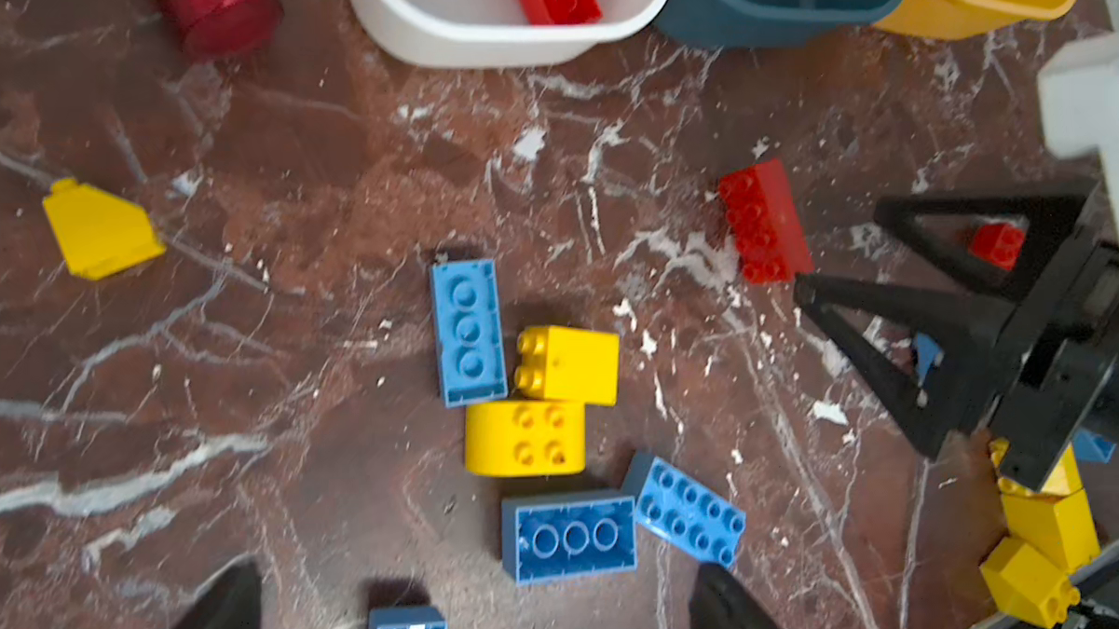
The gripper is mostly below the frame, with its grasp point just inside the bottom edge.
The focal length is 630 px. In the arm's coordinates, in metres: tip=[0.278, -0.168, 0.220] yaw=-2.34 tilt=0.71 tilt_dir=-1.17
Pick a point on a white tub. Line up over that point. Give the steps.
White tub: at (513, 41)
Going straight down, the gripper lands at: (323, 444)
Gap right in the picture ≈ 0.068 m
Gap up in the picture ≈ 0.164 m
Picture right, in the arm's axes = (cos(yaw), sin(yaw)) = (cos(-2.34), sin(-2.34)) = (-0.696, -0.718)
Picture up, in the arm's axes = (-sin(yaw), cos(yaw)) = (0.718, -0.696)
Move = gap right × picture right + gap up × picture up = 0.068 × (-0.696, -0.718) + 0.164 × (0.718, -0.696) = (0.070, -0.163) m
New position = tip + move = (0.278, -0.168) + (0.070, -0.163) = (0.348, -0.331) m
Length of the move = √(0.070² + (-0.163)²) = 0.177 m
Already lined up (within 0.02 m)? 0.177 ≥ 0.02, so no
